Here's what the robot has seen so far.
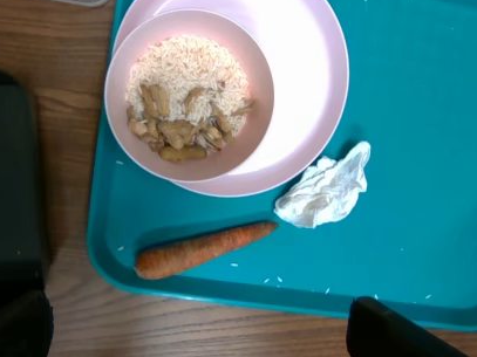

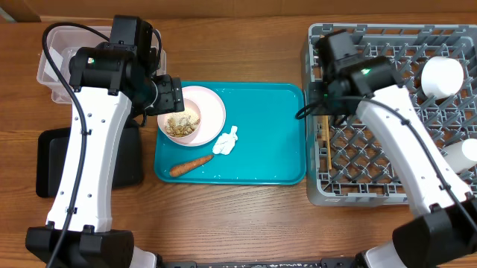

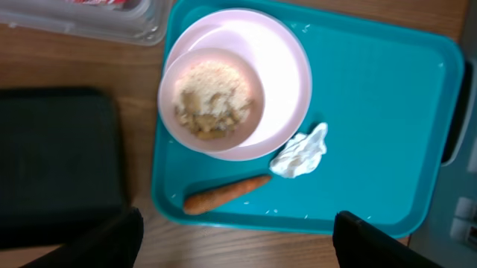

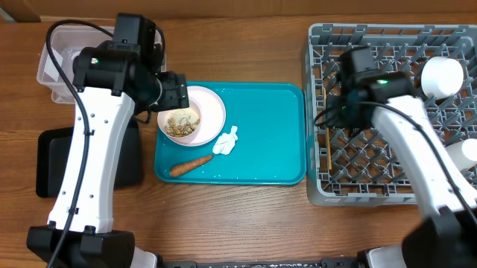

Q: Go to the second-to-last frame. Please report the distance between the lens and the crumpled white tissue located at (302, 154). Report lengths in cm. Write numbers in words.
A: Thirty-three centimetres
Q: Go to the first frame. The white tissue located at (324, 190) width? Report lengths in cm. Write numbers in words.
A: Five centimetres
